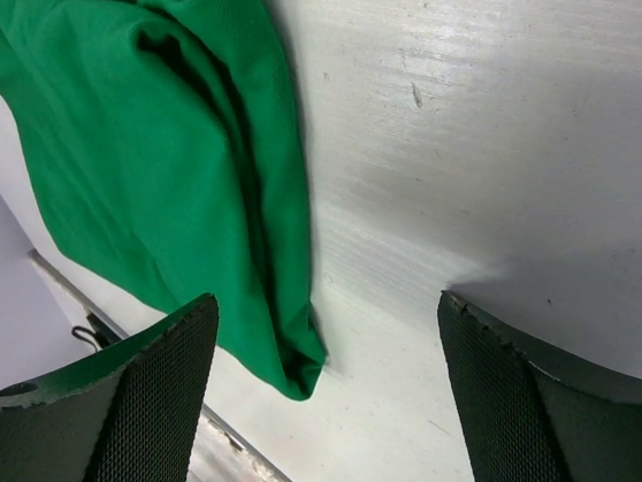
Q: Of the two, the point at (474, 295) and the point at (279, 212), which is closest to the camera?
A: the point at (474, 295)
Q: Work out how much farther the point at (73, 323) lies from the camera than the point at (381, 170) does.
A: 73.3 centimeters
Q: Say the depth of the point at (579, 312).
A: 11.5 centimeters
Q: Report the point-to-point distance between the point at (279, 212) and the point at (579, 312).
A: 10.1 centimeters
Q: So which is further, the point at (137, 35) or the point at (442, 458)?
A: the point at (442, 458)
